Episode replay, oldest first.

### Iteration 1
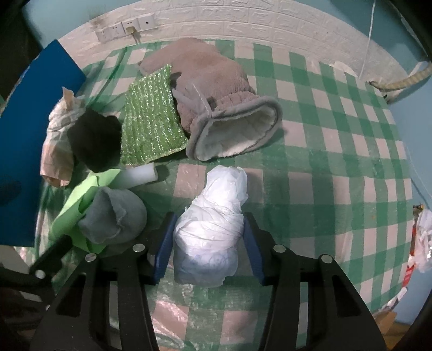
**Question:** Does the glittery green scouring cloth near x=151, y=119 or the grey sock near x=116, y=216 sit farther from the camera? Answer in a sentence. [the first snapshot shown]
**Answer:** The glittery green scouring cloth is farther.


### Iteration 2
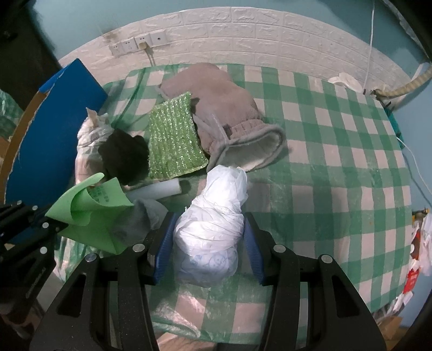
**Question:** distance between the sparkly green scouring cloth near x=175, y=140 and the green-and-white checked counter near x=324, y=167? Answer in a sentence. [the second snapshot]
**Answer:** My estimate is 201 millimetres.

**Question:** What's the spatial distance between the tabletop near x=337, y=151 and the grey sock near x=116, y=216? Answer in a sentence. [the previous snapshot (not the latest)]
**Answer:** My estimate is 250 millimetres.

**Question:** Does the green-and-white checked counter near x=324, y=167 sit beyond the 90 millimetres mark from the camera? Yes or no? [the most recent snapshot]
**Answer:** Yes.

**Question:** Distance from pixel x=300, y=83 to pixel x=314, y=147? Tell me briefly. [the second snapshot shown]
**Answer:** Just about 123 millimetres.

